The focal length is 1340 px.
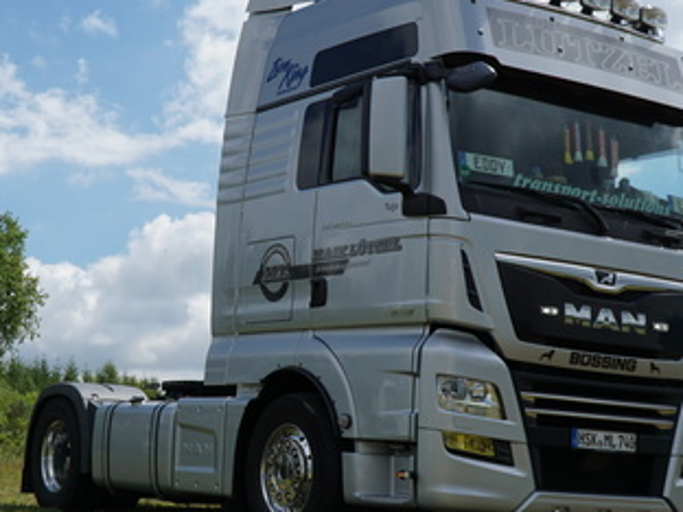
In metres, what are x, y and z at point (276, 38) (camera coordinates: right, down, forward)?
(-0.54, -1.83, 11.15)

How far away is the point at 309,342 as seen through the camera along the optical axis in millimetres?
9956

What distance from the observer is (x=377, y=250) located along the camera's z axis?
9433 millimetres

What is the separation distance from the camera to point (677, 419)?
33.0ft

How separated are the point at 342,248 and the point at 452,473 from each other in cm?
185

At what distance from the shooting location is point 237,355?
10693 mm

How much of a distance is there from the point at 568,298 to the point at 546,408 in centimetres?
76

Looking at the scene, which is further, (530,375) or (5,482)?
(5,482)

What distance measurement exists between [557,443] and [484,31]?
2.91m

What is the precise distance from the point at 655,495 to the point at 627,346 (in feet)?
3.62

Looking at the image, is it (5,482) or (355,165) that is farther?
(5,482)

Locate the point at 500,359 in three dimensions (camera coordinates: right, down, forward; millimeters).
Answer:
(1052, 691, 9085)

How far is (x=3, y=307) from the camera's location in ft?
154

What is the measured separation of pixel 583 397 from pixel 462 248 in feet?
4.71

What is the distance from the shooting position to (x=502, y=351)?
30.0 feet

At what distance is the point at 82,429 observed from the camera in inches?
517

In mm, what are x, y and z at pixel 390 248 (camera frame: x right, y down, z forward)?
(338, -55, 9330)

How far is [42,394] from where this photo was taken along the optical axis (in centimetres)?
1386

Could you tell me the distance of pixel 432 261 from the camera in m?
9.05

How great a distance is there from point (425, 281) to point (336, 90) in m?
1.94

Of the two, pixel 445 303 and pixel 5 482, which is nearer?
pixel 445 303
